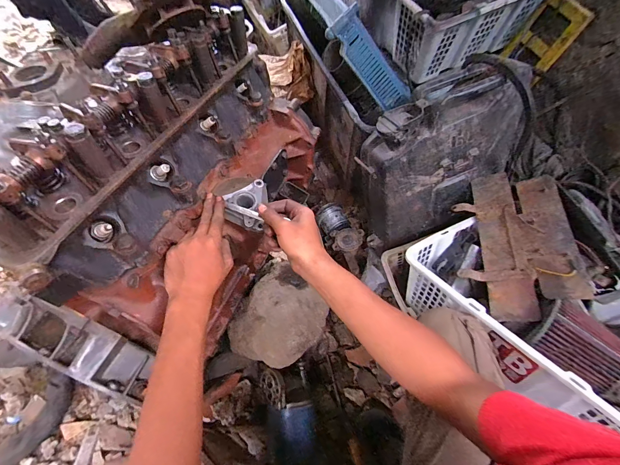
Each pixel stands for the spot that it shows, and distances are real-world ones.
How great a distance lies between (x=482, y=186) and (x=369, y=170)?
0.263m

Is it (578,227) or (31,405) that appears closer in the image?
(578,227)

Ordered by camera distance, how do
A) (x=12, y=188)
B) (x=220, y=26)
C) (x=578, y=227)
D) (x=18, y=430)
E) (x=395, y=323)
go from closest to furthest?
1. (x=12, y=188)
2. (x=395, y=323)
3. (x=220, y=26)
4. (x=578, y=227)
5. (x=18, y=430)

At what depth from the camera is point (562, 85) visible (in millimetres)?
758

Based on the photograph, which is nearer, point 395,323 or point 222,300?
point 395,323

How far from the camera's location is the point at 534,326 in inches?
19.62

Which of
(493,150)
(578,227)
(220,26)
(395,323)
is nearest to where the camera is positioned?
(395,323)

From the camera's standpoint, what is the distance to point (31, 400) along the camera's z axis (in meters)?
0.762

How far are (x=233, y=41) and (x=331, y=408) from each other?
807mm

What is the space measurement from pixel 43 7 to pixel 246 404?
1826 millimetres

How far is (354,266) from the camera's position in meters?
0.820

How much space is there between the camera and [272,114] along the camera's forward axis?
615 millimetres

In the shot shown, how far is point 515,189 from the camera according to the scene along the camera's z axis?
64.9cm

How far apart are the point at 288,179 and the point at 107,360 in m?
0.477

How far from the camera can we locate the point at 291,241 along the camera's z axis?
1.395 feet

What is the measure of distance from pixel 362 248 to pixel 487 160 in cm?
36.5

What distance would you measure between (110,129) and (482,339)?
2.063 ft

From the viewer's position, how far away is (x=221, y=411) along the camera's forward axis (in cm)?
71.7

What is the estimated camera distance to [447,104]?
549 mm

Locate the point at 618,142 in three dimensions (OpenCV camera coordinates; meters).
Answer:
(0.682, -0.199, 0.672)

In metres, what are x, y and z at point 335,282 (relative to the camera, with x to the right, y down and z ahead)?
(0.035, 0.068, 0.413)

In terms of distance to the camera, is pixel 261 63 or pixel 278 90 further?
pixel 278 90

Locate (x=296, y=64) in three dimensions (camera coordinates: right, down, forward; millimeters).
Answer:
(-42, -502, 909)
